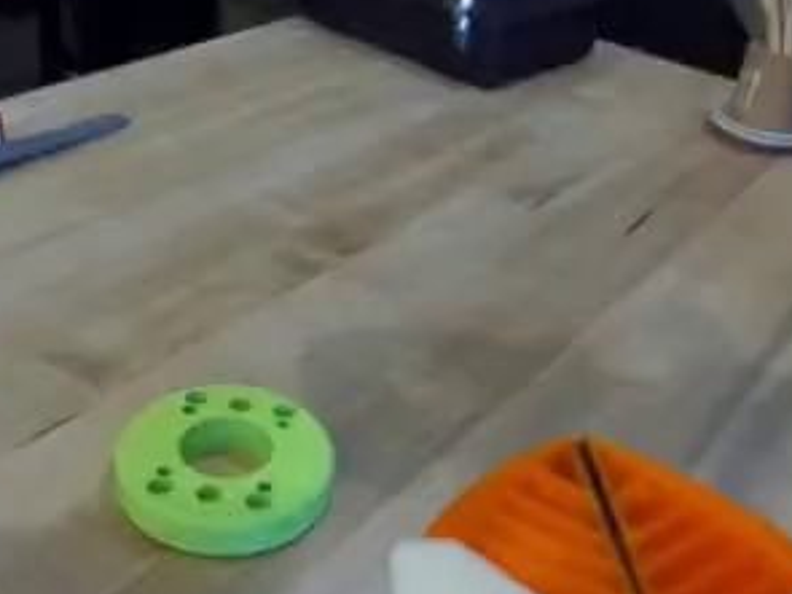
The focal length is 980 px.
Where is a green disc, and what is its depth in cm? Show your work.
Position in the image: (224, 452)
Edges: (114, 470), (334, 470)
Size in pixels = 334 - 114 = 220 px
Actual size: about 8.7 cm
Distance = focal length * actual size / size in pixels = 980 * 8.7 / 220 = 38.8 cm
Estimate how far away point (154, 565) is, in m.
0.37
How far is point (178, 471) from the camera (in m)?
0.39
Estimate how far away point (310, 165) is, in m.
0.67
